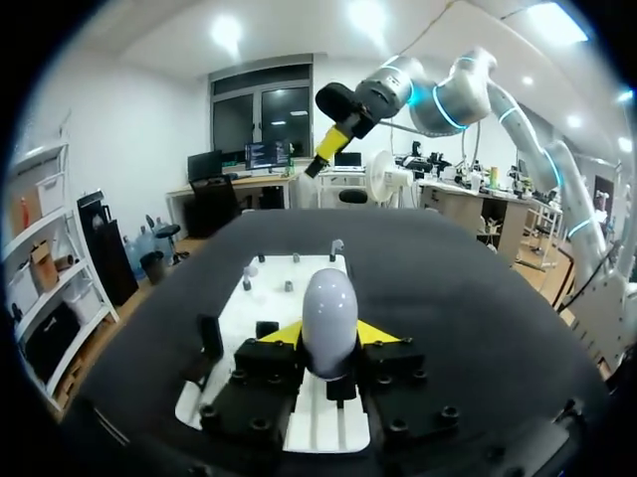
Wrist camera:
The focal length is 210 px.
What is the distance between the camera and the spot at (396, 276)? Looks like 307 millimeters.
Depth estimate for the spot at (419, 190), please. Looks like 1822 millimeters.
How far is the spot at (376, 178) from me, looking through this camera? It's roughly 1179 millimeters from the lens.
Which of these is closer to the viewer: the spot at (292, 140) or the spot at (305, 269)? Pretty sure it's the spot at (305, 269).
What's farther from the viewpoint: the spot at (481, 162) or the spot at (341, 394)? My answer is the spot at (481, 162).
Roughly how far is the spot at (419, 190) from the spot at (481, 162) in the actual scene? I get 1571 millimeters.
